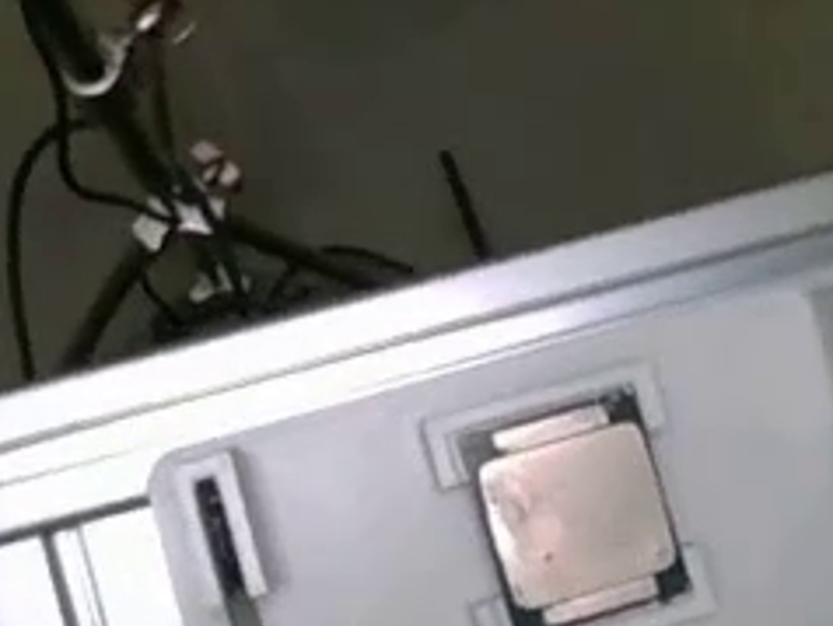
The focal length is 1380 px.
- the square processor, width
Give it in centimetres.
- 4.3cm
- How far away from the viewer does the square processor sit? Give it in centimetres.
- 33.6cm
